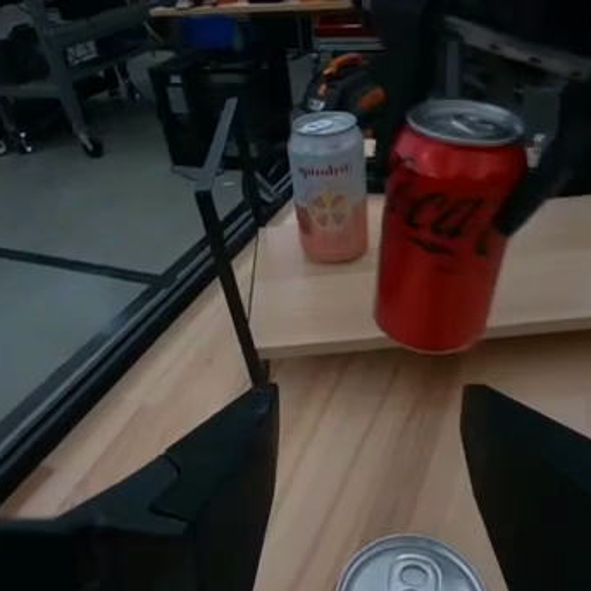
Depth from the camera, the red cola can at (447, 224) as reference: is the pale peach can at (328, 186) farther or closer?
farther

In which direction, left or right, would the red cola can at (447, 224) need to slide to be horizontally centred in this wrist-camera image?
left

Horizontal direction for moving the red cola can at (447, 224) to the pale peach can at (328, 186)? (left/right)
left

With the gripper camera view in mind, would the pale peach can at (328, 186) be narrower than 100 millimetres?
yes

